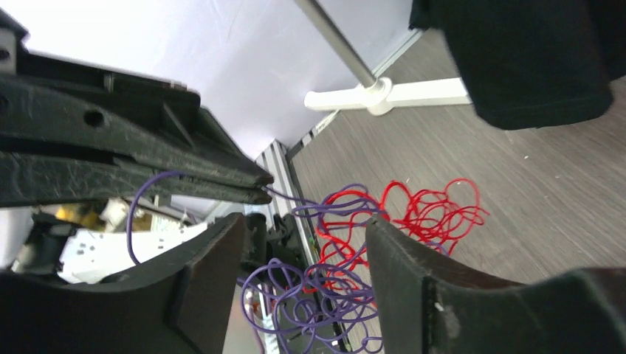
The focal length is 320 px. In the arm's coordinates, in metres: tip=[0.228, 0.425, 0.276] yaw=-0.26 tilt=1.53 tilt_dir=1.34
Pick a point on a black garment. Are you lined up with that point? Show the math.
Black garment: pixel (537, 49)
Where the gripper would land, going straight down: (482, 321)
Offset right in the image ≈ 0.124 m
Offset up in the image ≈ 0.109 m
Image right, in the arm's axes = (cos(yaw), sin(yaw)) = (cos(-0.26), sin(-0.26)) = (0.966, -0.257)
Image up, in the arm's axes = (-sin(yaw), cos(yaw)) = (0.257, 0.966)
Move = offset right × image right + offset up × image up = 0.124 × (0.966, -0.257) + 0.109 × (0.257, 0.966) = (0.148, 0.073) m
Target = tip + move = (0.228, 0.425) + (0.148, 0.073) = (0.376, 0.498) m
Length of the move = √(0.148² + 0.073²) = 0.165 m
Lined up (within 0.02 m)? 0.165 ≥ 0.02, so no
